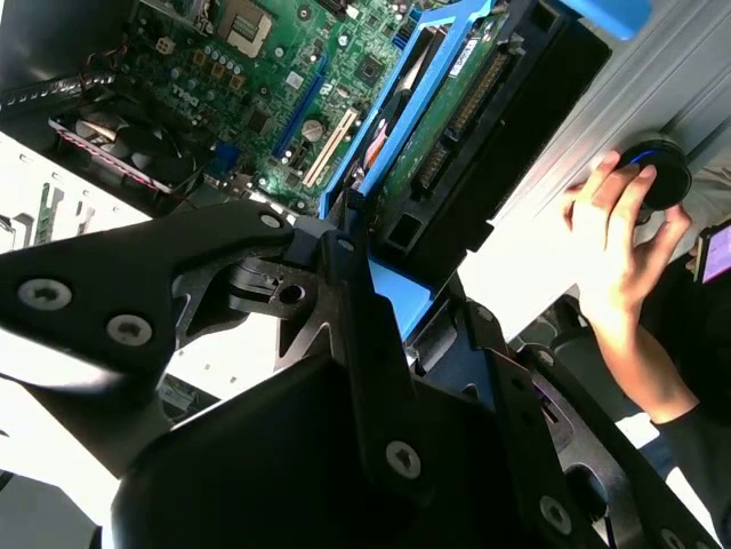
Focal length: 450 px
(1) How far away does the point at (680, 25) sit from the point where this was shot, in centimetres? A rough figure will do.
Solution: I'd estimate 38 cm.
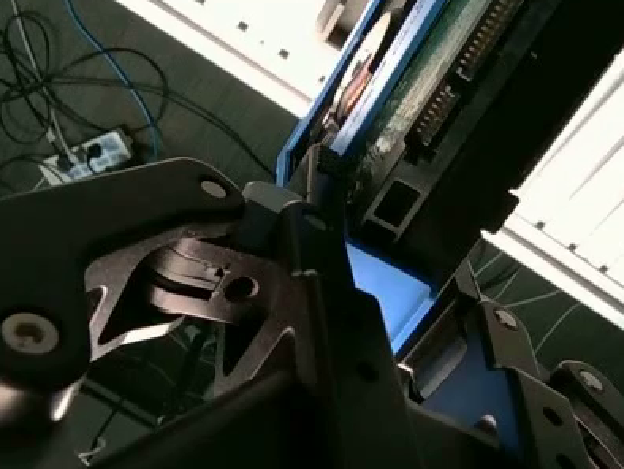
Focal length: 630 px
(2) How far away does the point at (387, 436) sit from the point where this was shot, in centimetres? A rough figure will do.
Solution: I'd estimate 8 cm.
